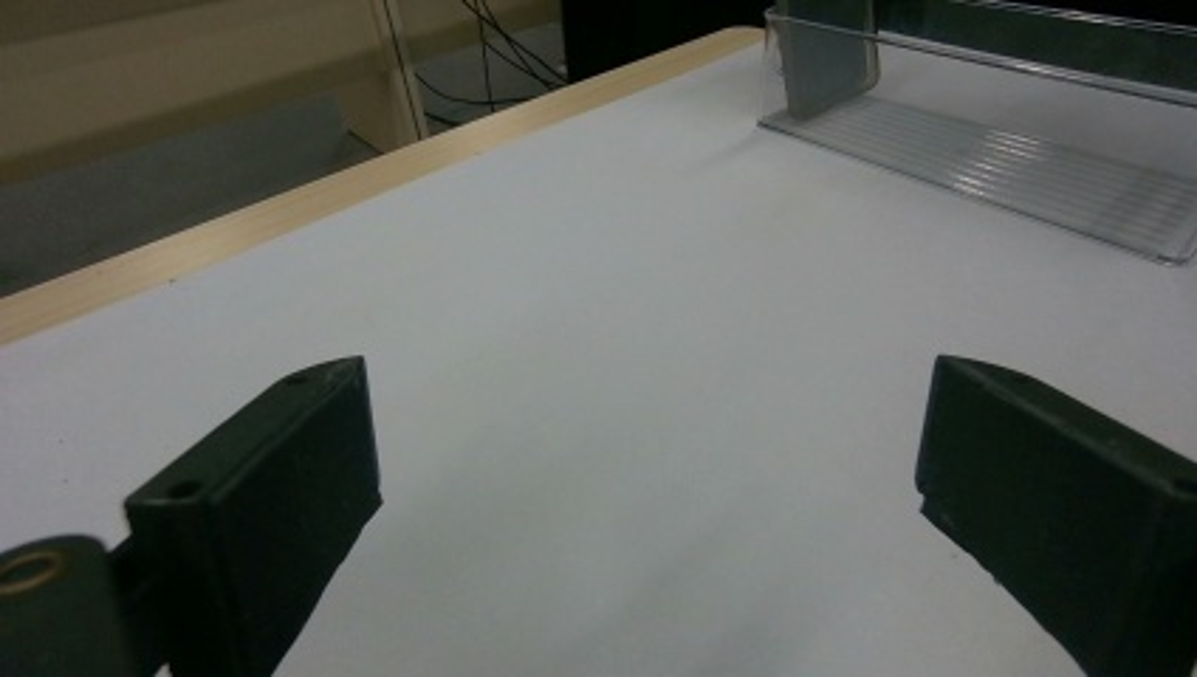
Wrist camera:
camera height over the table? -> 19.0 centimetres
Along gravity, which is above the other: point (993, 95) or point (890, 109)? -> point (993, 95)
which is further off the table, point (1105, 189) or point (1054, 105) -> point (1054, 105)
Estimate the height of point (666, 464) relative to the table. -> 0.0 centimetres
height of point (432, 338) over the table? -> 0.0 centimetres
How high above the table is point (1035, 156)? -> 2.3 centimetres
